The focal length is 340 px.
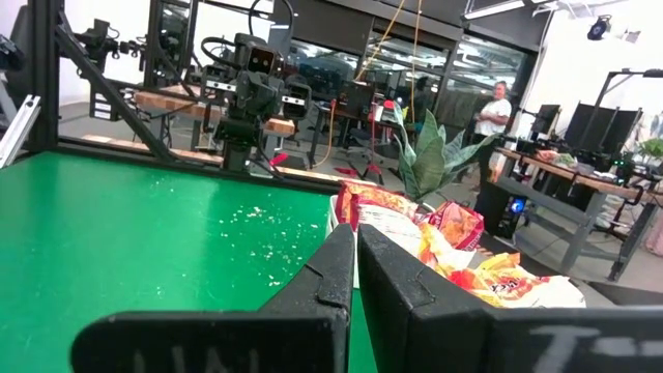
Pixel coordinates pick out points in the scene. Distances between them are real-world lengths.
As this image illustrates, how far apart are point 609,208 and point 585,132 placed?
827 mm

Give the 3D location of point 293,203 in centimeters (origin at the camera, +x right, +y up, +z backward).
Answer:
(-7.2, -3.4, -69.1)

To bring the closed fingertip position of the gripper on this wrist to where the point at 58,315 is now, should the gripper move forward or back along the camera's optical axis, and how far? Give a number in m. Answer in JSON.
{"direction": "forward", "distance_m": 0.184}

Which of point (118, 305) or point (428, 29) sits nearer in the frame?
point (118, 305)

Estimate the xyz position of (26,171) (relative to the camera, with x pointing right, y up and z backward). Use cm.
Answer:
(-49.1, 2.5, -54.4)

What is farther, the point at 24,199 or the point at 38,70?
the point at 38,70

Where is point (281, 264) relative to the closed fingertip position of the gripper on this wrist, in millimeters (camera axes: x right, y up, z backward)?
(-75, -87, -348)

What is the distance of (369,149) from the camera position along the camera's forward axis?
17.106 feet

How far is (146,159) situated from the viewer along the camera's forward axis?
0.710m

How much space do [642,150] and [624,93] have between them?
0.954 m

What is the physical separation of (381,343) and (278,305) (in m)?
0.030

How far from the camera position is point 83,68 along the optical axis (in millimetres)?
629

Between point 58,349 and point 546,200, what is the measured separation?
4.065 m

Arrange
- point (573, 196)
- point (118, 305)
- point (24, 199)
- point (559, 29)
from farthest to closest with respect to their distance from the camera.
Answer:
point (559, 29) → point (573, 196) → point (24, 199) → point (118, 305)

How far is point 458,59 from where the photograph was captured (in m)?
5.121

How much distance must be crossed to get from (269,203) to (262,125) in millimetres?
176

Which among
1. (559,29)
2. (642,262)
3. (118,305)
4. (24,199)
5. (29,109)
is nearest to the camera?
(118,305)

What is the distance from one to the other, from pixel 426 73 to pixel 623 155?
2745 mm

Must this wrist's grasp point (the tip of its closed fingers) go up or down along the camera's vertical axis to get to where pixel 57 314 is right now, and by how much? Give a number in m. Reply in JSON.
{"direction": "down", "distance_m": 0.094}

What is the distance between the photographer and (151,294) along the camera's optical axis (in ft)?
1.129

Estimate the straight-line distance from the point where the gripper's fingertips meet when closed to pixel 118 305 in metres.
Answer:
0.313

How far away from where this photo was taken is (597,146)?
346.5 centimetres

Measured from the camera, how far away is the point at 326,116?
5.100 meters

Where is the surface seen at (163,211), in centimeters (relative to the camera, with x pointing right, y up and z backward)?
(-25.7, -3.9, -52.4)

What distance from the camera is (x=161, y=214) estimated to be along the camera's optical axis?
0.512 metres

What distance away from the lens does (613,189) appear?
3.027 metres

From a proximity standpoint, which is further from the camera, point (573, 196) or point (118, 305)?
point (573, 196)
